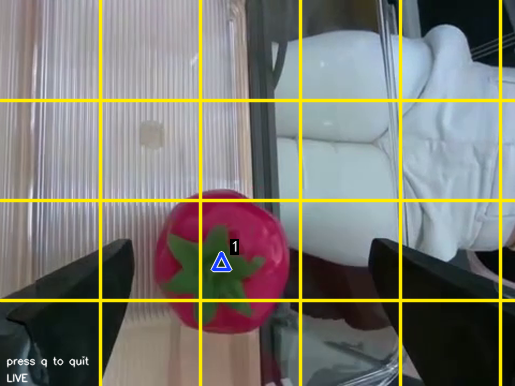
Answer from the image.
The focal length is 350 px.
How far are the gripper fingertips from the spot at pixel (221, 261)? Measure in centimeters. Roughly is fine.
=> 3
